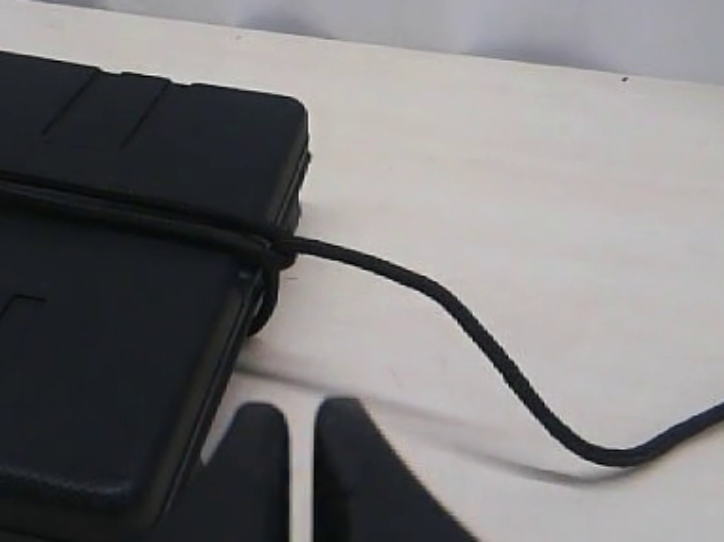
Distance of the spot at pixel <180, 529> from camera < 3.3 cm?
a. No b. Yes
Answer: a.
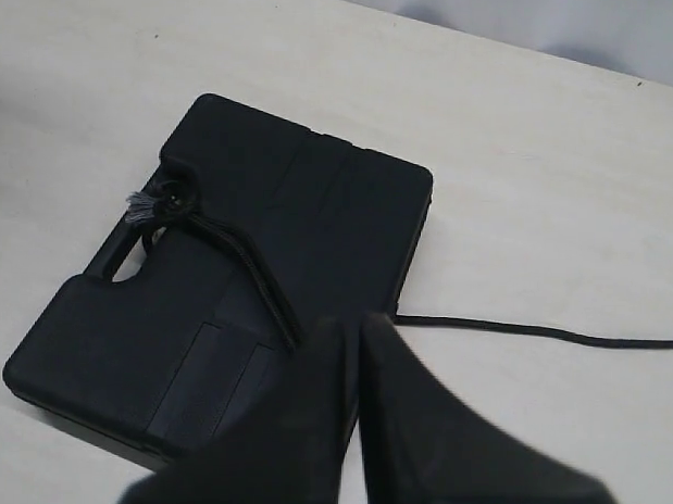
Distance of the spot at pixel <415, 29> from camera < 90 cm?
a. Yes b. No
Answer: a.
